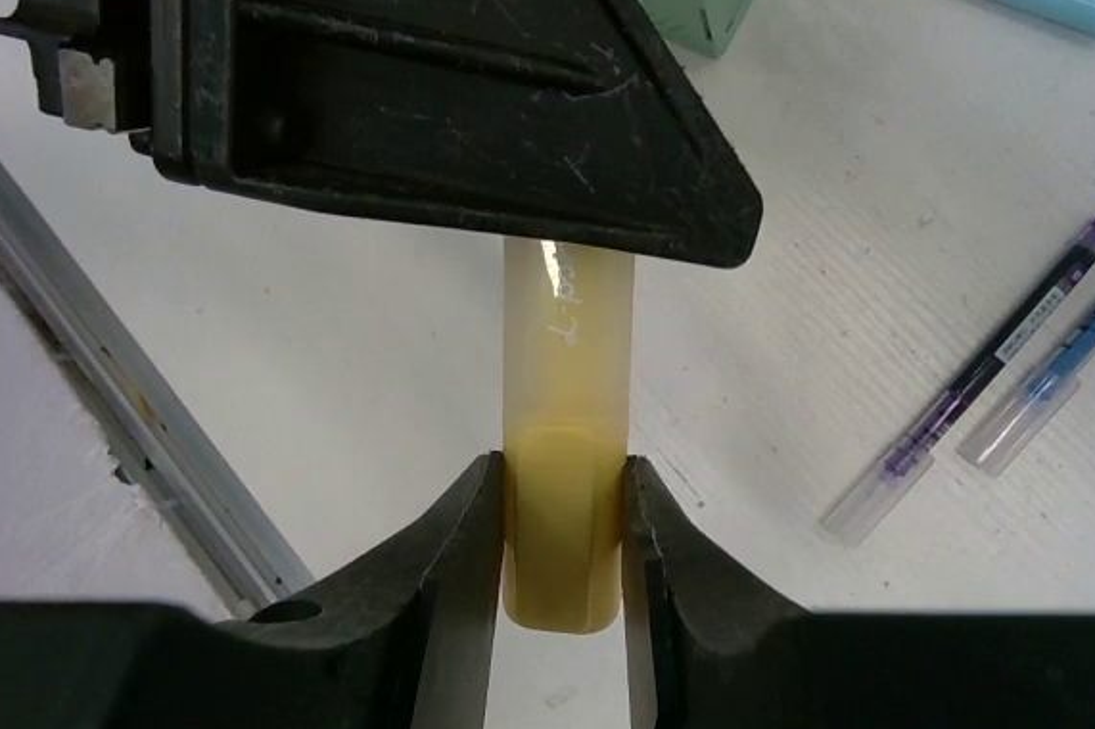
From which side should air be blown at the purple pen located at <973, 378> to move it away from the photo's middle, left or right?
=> left
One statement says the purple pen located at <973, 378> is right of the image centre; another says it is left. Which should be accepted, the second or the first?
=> the first
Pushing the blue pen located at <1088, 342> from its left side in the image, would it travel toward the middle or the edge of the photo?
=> the edge
